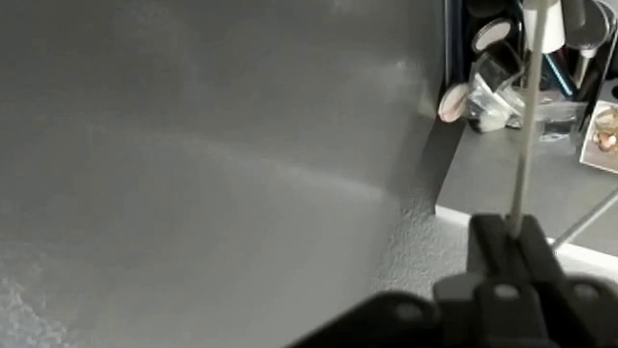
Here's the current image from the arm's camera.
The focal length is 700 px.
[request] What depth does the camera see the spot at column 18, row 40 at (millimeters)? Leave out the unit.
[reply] 199
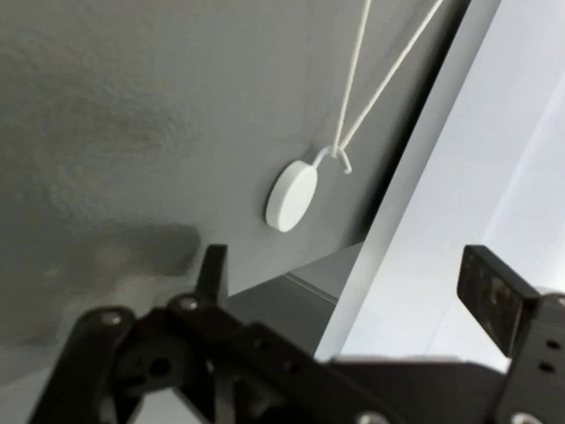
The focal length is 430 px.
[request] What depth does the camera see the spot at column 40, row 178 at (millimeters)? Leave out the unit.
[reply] 93
